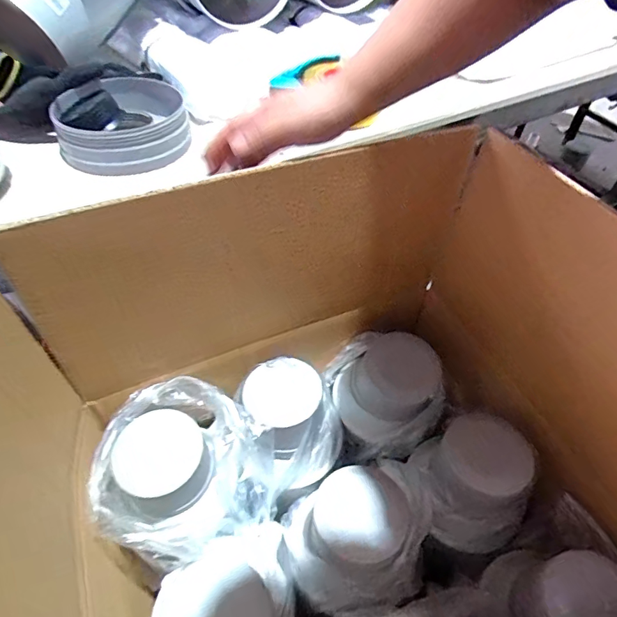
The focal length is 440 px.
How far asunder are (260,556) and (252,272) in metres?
0.351

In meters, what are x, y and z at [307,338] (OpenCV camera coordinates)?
(-0.001, 0.043, 0.623)

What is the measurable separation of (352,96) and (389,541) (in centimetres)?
42.7

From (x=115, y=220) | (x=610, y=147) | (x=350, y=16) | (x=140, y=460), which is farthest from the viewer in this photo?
(x=610, y=147)

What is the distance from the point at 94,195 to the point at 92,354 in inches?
11.26

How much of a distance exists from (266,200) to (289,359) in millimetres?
218

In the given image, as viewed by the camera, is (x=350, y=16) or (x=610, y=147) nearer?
(x=350, y=16)

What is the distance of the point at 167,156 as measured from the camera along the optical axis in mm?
534

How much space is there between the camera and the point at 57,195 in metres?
0.631

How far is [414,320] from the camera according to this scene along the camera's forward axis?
2.077ft

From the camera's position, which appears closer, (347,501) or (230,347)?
(347,501)

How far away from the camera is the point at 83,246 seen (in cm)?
38.2

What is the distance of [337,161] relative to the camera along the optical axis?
439mm

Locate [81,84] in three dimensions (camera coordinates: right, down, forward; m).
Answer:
(-0.278, -0.275, 0.544)

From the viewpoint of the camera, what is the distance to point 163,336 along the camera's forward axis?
0.507 m

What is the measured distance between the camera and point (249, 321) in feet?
1.817

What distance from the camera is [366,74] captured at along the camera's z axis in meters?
0.397

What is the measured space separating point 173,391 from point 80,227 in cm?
24.7

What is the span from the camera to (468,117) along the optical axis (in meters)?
0.685

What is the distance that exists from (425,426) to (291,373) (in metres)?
0.201

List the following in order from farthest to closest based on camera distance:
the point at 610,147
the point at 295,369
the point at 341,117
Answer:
the point at 610,147 → the point at 295,369 → the point at 341,117

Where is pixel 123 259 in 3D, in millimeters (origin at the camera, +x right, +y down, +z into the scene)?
(-172, -46, 413)

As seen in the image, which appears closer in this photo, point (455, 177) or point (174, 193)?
point (174, 193)
